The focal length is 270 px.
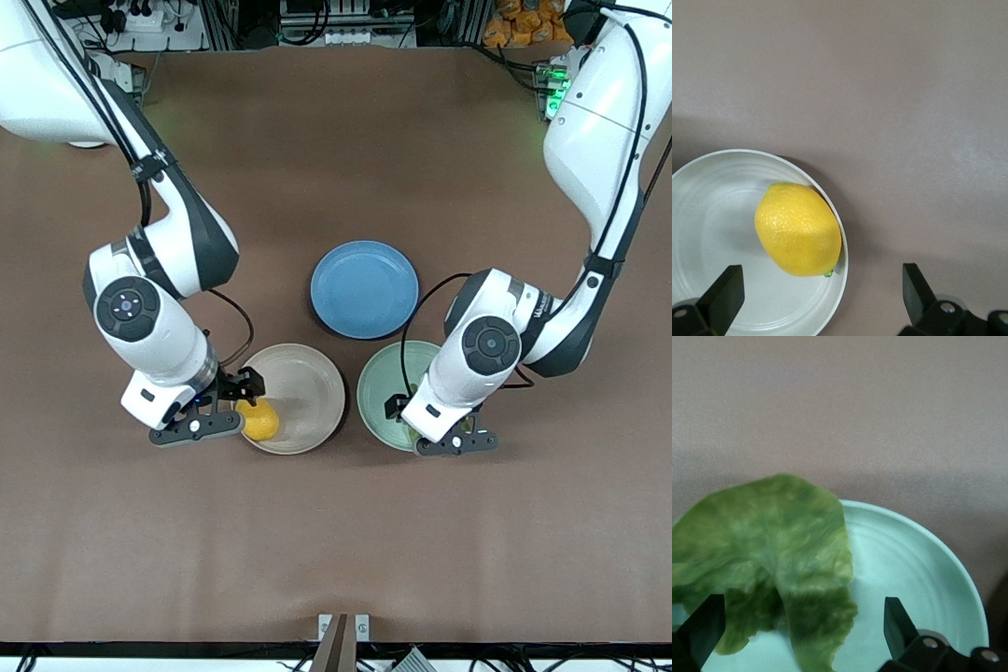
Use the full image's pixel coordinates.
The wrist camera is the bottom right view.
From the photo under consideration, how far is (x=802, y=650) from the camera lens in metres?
0.154

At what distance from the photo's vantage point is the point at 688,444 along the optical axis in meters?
0.150

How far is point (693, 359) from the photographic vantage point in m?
0.146

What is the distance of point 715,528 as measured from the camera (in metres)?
0.119

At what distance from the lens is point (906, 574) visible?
0.173m

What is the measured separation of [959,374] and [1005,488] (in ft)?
0.262

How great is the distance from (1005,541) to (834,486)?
124 mm

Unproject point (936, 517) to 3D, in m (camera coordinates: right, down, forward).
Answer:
(0.062, 0.009, 0.181)

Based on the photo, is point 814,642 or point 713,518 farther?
point 814,642

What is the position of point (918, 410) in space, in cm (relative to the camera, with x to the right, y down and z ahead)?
(4.8, -5.8, 17.1)

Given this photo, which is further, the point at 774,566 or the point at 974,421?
the point at 974,421

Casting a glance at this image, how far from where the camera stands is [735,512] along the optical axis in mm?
123

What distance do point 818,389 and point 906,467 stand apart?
0.072 metres

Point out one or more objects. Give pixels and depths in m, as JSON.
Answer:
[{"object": "lettuce", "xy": [764, 560], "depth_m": 0.143}]

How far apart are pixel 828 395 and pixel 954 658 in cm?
14.4

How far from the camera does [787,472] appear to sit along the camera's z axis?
162 millimetres

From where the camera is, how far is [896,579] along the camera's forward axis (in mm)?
174
